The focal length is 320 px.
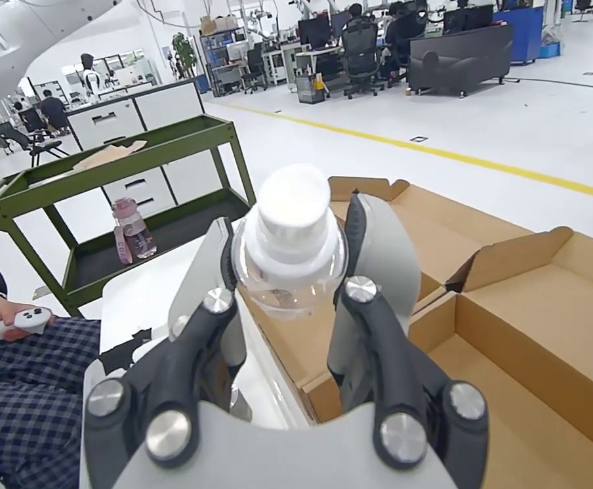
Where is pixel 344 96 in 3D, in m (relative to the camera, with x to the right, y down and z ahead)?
(0.707, -2.269, 4.640)

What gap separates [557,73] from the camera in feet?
11.722

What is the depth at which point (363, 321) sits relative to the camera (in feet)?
0.279

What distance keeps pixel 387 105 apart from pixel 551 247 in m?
3.713

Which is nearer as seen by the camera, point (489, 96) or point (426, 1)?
point (489, 96)

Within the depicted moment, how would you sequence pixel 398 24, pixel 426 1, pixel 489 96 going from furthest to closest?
pixel 398 24 > pixel 426 1 > pixel 489 96

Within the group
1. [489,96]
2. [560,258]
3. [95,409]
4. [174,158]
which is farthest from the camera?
[489,96]

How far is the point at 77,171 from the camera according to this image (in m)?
0.794

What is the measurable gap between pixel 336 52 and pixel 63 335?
192.09 inches

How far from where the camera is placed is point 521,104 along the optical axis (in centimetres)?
286.4

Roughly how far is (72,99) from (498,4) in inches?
265.11

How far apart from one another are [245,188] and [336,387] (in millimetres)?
803

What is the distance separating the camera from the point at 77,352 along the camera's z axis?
697 mm

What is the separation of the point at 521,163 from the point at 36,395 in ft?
8.084

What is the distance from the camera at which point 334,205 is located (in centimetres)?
60.9

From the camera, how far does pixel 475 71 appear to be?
3.264 meters

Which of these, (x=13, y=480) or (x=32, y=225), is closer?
(x=13, y=480)

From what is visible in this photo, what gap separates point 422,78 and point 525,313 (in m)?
4.080

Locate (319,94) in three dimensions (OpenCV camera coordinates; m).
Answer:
(0.322, -2.315, 4.655)

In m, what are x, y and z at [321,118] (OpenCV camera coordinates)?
(0.282, -1.561, 3.779)

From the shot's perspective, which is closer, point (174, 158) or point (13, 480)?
point (13, 480)

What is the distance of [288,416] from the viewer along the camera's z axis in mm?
371

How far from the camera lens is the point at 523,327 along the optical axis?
1.031ft
